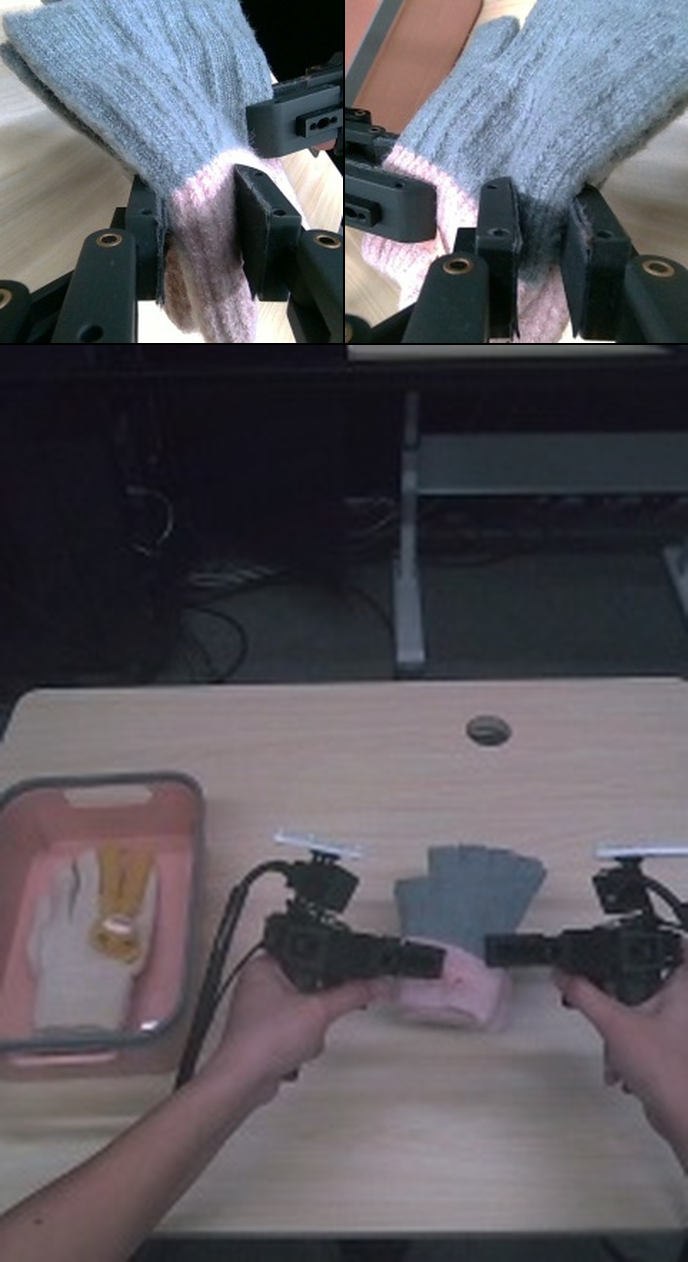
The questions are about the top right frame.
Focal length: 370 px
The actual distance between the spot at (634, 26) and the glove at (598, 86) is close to 0.016 meters.
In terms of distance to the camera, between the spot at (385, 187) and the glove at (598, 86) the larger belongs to the spot at (385, 187).
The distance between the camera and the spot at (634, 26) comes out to 0.090 meters.
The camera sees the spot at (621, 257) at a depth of 0.070 meters.
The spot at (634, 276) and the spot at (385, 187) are 0.090 meters apart.
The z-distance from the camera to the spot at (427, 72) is 0.335 meters.
